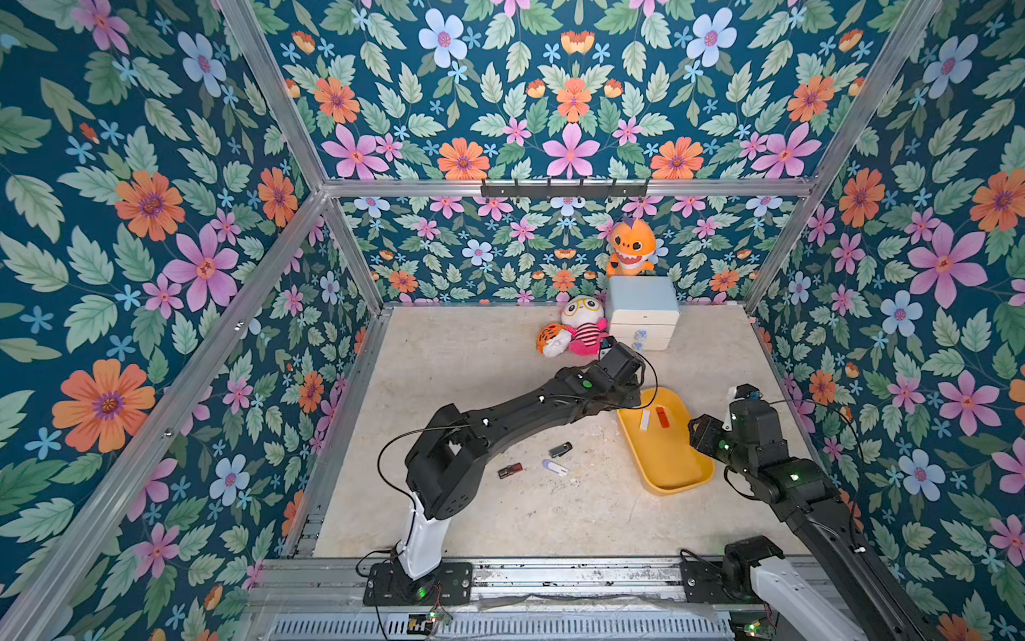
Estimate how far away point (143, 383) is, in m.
0.557
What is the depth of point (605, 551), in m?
0.794
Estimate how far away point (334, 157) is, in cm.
91.2
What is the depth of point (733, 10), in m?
0.701
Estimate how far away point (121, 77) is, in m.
0.531
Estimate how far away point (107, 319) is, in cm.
51.1
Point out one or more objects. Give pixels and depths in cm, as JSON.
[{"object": "black silver usb flash drive", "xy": [559, 451], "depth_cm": 92.1}, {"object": "dark red usb flash drive", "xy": [508, 471], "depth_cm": 89.1}, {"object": "white blue usb flash drive", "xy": [551, 466], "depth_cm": 89.7}, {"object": "black hook rail", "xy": [487, 192], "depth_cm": 93.9}, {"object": "orange shark plush toy", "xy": [632, 245], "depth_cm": 98.5}, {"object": "white ventilation grille", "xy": [276, 627], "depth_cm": 71.3}]
